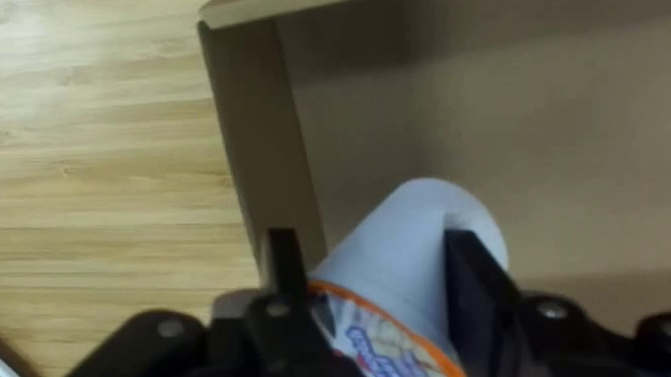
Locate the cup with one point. (398, 250)
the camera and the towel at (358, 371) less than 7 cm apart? No towel in this image
